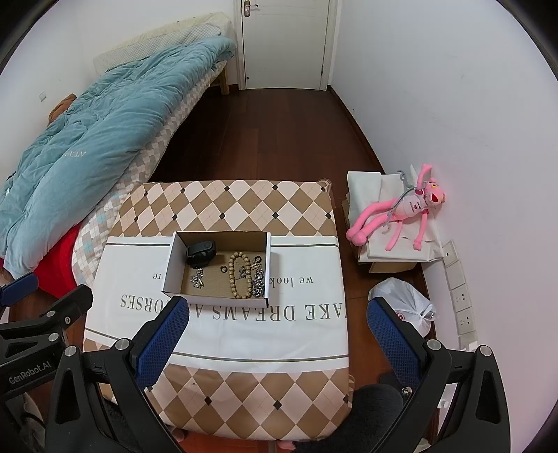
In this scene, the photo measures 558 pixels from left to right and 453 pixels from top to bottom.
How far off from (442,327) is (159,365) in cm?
93.5

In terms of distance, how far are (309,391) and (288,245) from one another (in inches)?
11.30

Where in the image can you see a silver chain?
(258,282)

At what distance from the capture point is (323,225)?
46.6 cm

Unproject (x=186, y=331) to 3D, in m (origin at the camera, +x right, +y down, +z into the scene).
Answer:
(-0.167, 0.174, 0.342)

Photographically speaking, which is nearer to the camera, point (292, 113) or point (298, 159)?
point (298, 159)

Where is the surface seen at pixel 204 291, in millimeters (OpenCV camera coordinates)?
(-138, 103, 385)

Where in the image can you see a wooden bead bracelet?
[241,275]

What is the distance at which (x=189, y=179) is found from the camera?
1.157m

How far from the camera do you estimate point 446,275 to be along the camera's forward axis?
621 mm

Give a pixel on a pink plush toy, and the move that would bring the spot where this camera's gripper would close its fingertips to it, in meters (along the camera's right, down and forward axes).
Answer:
(404, 212), offset (0.498, -0.132, 0.605)

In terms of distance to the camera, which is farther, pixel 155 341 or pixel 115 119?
pixel 115 119

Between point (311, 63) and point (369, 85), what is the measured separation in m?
0.969

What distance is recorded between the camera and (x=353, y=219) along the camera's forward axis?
836 mm

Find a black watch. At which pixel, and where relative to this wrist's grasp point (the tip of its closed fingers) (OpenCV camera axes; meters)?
[200, 252], offset (-0.139, -0.009, 0.243)

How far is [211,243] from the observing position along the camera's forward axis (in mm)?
374

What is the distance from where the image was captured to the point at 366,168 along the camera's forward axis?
1.238 meters

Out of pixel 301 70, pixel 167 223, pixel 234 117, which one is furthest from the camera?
pixel 301 70

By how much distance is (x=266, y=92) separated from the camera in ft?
5.920

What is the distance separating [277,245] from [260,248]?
0.038m

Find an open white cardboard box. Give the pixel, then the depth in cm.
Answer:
(171,268), 34.6 cm

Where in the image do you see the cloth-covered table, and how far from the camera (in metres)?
(296, 334), 0.348 metres

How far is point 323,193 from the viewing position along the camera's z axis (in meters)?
0.514
